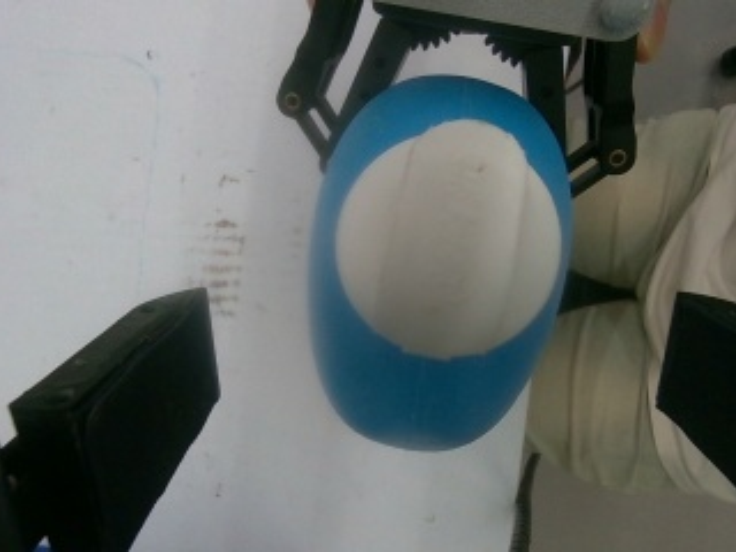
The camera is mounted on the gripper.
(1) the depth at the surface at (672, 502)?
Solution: 1010 mm
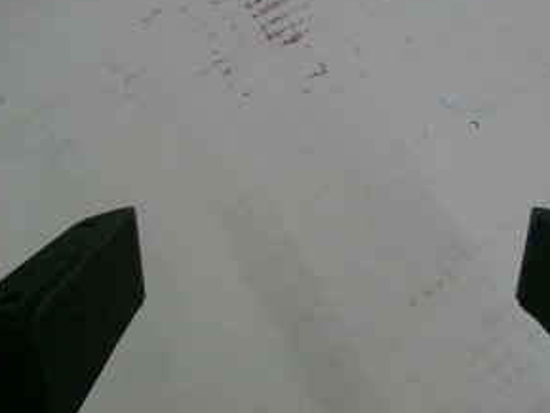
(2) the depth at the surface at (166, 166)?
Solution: 271 mm
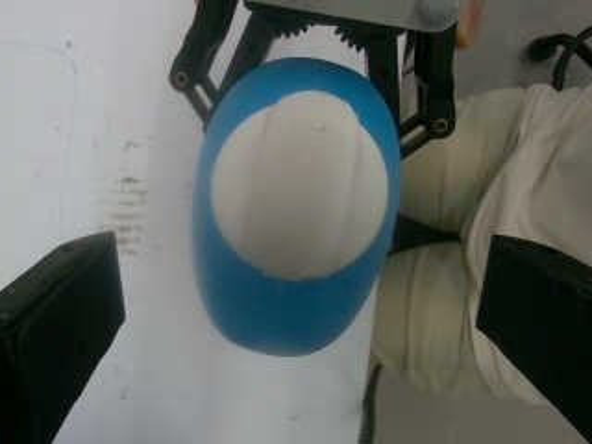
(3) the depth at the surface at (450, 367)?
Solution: 499 mm
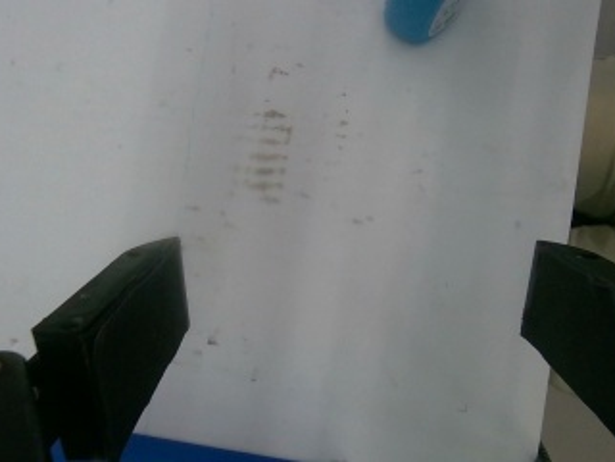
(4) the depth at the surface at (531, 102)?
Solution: 322 mm
